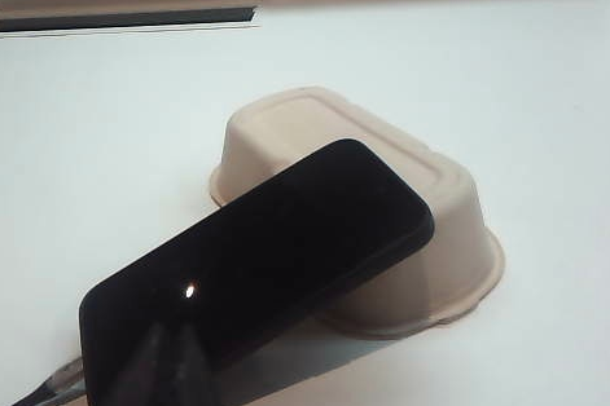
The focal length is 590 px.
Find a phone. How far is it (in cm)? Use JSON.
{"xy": [315, 232], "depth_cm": 26.2}
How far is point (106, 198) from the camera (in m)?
0.405
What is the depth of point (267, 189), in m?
0.297
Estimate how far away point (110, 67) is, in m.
0.605
